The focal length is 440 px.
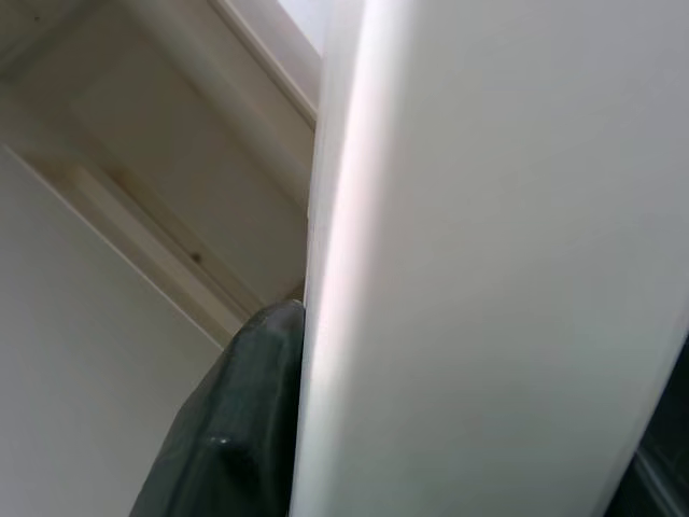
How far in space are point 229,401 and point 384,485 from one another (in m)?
0.025

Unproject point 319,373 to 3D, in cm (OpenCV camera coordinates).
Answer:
(-0.4, 1.5, 5.7)

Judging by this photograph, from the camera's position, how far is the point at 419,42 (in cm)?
4.7

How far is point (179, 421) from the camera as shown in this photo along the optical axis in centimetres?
6.1

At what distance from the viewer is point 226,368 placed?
0.214 ft

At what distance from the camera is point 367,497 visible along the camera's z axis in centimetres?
6.1

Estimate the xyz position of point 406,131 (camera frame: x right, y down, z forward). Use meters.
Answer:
(0.006, -0.014, 0.049)

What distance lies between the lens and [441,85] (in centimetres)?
4.8

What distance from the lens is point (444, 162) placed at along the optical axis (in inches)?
1.96

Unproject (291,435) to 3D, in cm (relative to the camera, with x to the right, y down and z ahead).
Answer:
(-0.8, 2.6, 6.3)

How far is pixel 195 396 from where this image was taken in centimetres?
6.3

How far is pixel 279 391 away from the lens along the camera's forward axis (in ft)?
0.208

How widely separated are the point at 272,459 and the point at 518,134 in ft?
0.168

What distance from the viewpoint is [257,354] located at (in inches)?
2.64
